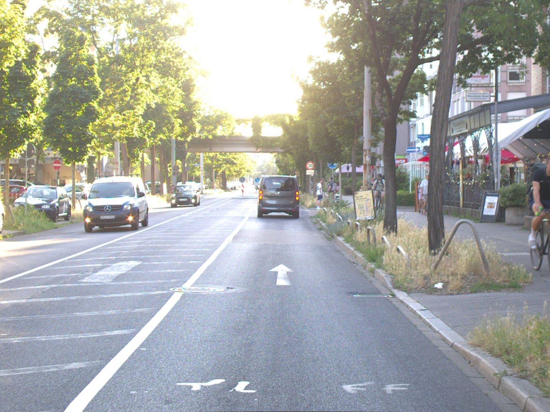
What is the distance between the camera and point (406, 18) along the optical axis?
30.6 metres

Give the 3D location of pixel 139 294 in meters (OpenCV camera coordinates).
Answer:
(-1.86, 1.21, 16.21)

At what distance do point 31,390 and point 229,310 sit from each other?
235 inches

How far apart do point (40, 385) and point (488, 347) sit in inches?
164

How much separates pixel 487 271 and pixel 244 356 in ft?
27.0

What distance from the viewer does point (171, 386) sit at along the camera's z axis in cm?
891

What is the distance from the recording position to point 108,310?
47.1ft

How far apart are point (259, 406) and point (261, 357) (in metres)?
2.33

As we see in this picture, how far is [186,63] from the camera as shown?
232 feet

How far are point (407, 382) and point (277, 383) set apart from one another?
1.05m

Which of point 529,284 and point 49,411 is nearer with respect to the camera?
point 49,411

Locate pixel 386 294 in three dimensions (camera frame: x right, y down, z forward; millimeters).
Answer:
(1619, 1277, 17105)

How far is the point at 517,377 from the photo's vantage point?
29.4 ft

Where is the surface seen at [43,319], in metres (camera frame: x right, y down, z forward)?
(-2.60, 1.26, 13.25)

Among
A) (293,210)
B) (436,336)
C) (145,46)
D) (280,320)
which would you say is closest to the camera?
(436,336)

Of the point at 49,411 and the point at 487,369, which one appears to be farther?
the point at 487,369

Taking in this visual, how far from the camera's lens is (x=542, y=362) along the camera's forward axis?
9130 mm

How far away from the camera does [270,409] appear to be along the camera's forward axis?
8046 millimetres

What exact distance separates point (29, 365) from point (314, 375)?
92.7 inches

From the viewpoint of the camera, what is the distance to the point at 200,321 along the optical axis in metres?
13.3

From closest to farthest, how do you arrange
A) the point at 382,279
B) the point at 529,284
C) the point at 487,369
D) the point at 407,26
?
1. the point at 487,369
2. the point at 529,284
3. the point at 382,279
4. the point at 407,26

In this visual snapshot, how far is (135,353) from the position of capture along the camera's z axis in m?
10.6

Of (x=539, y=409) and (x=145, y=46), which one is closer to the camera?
(x=539, y=409)
